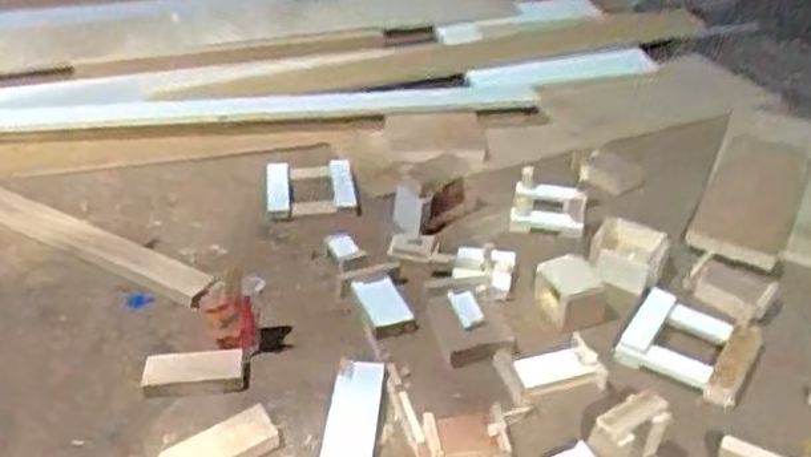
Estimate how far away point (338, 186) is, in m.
1.058
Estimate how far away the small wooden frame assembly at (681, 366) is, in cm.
85.8
